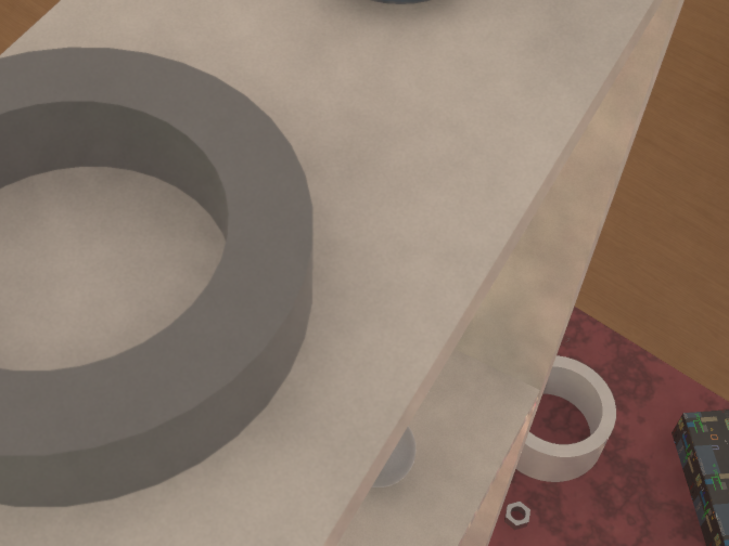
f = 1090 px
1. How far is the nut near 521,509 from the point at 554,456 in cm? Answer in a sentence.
Between the nut near 521,509 and the point at 554,456, the distance is 5.6cm.
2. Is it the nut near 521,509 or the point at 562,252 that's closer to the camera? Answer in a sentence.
The nut near 521,509 and the point at 562,252 differ in depth, and the closer of them is the point at 562,252.
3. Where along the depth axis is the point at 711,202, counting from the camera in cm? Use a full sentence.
The camera's distance to the point at 711,202 comes out to 221.6cm.
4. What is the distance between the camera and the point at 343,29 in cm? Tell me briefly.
The depth of the point at 343,29 is 31.6cm.
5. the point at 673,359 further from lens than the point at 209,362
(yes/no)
yes
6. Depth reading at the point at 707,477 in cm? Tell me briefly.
The point at 707,477 sits 91.4cm from the camera.
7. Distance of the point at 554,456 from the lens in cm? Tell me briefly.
The point at 554,456 lies at roughly 90.9cm from the camera.
